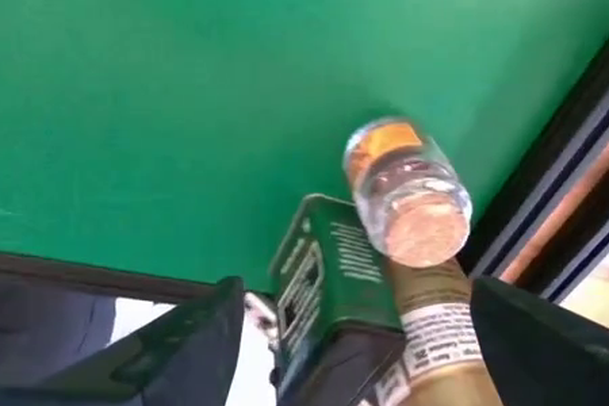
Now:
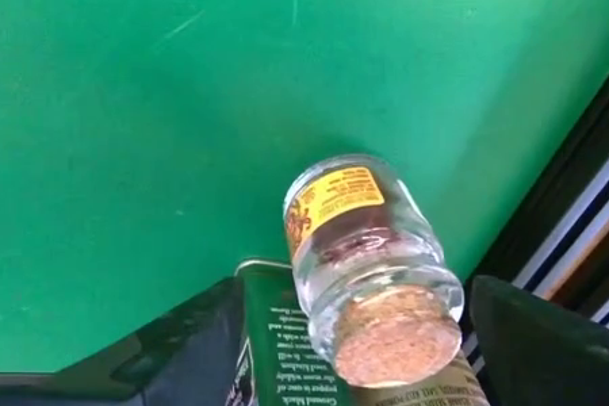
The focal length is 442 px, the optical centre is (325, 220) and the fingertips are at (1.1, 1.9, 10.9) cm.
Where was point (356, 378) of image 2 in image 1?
[397, 255]
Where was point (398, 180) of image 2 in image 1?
[427, 136]
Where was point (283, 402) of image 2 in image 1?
[343, 275]
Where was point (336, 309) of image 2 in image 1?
[390, 204]
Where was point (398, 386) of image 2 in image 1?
[423, 270]
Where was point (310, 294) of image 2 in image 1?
[370, 198]
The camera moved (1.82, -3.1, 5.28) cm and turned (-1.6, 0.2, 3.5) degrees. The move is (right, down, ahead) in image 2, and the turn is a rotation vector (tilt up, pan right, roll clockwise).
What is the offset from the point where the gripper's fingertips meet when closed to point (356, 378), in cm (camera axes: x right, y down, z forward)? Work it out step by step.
Same point in image 1: (397, 255)
Lens distortion: small
Without the rotation = (397, 255) rotated by (1.6, -0.2, -3.5) degrees = (397, 238)
Disparity in y = 238 − 378 = -140 px
Pixels from centre = 238 − 220 = 18 px
Depth = (focal length × move down − pixels from centre × move ahead) ÷ disparity = (442 × (-3.1) − 18 × 5.28) ÷ (-140) = (-1370.2 − 95.04) ÷ (-140) = -1465.24 ÷ (-140) = 10.5 cm
Right of the camera = (x − centre x) × depth ÷ focal length = (356 − 325) × 10.5 ÷ 442 = 0.7 cm
Down from the camera = (y − centre y) × depth ÷ focal length = (378 − 220) × 10.5 ÷ 442 = 3.8 cm
Offset = (right, down, depth) − fingertips = (0.7, 3.8, 10.5) − (1.1, 1.9, 10.9) = (-0.4, 1.9, -0.4) cm
Between the fingers? maybe
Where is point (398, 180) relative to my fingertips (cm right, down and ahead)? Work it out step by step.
Same point in image 1: (427, 136)
Lens distortion: small
Without the rotation = (427, 136) rotated by (1.6, -0.2, -3.5) degrees = (420, 117)
Disparity in y = 117 − 180 = -63 px
Pixels from centre = 117 − 220 = -103 px
Depth = (focal length × move down − pixels from centre × move ahead) ÷ disparity = (442 × (-3.1) − (-103) × 5.28) ÷ (-63) = (-1370.2 − (-543.84)) ÷ (-63) = -826.36 ÷ (-63) = 13.1 cm
Right of the camera = (x − centre x) × depth ÷ focal length = (398 − 325) × 13.1 ÷ 442 = 2.2 cm
Down from the camera = (y − centre y) × depth ÷ focal length = (180 − 220) × 13.1 ÷ 442 = -1.2 cm
Offset = (right, down, depth) − fingertips = (2.2, -1.2, 13.1) − (1.1, 1.9, 10.9) = (1.1, -3.1, 2.2) cm
Between the fingers? no
